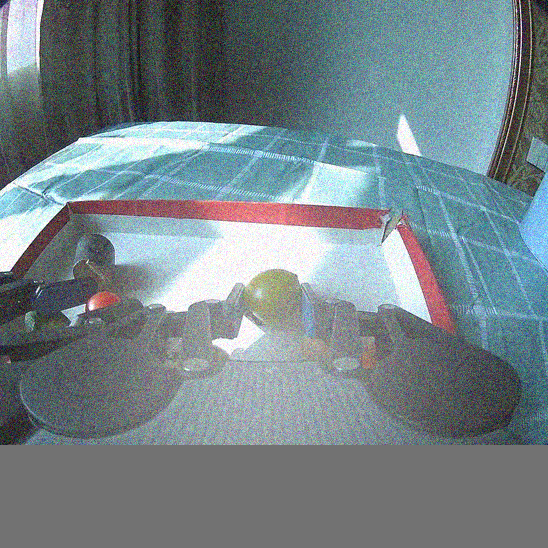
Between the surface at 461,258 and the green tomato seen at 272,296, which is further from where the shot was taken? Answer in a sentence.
Seen from the camera, of the green tomato seen at 272,296 and the surface at 461,258 the further one is the surface at 461,258.
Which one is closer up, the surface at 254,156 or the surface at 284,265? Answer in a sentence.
Between the surface at 254,156 and the surface at 284,265, the one that comes first in depth is the surface at 284,265.
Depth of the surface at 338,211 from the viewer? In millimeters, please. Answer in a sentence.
The estimated depth of the surface at 338,211 from the camera is 207 mm.
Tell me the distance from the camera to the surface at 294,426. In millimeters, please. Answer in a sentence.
The range from the camera to the surface at 294,426 is 38 mm.
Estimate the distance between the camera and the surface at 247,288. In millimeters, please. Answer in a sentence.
In this image, the depth of the surface at 247,288 is roughly 134 mm.
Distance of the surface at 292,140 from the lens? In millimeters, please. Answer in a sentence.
Looking through the camera, the surface at 292,140 is about 441 mm away.
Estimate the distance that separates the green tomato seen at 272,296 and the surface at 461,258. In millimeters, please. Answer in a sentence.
The green tomato seen at 272,296 and the surface at 461,258 sit about 210 mm from each other.
